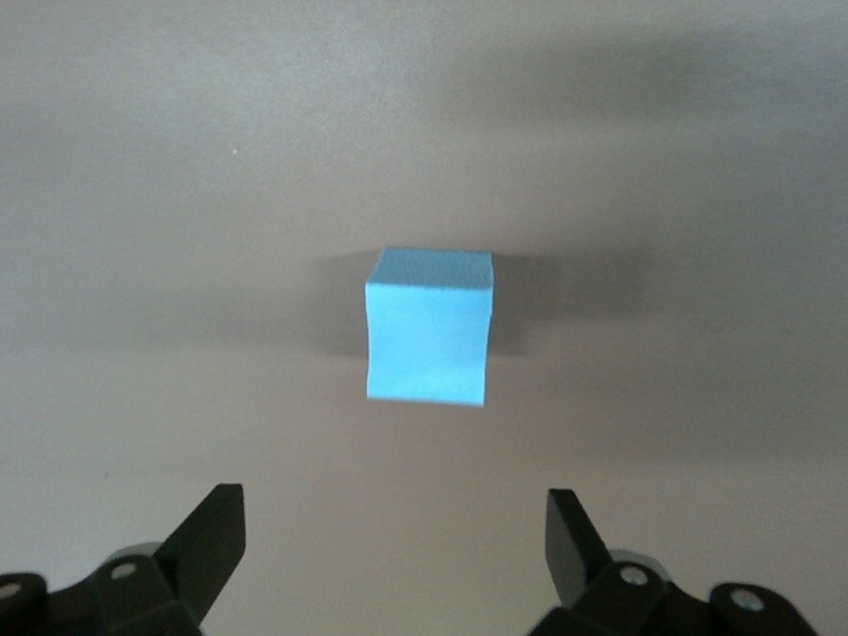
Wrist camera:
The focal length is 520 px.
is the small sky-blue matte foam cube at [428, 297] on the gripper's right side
Yep.
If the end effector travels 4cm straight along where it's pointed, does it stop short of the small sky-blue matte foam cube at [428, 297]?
Yep.
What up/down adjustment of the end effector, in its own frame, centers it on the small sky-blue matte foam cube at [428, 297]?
Up: 6.8cm.
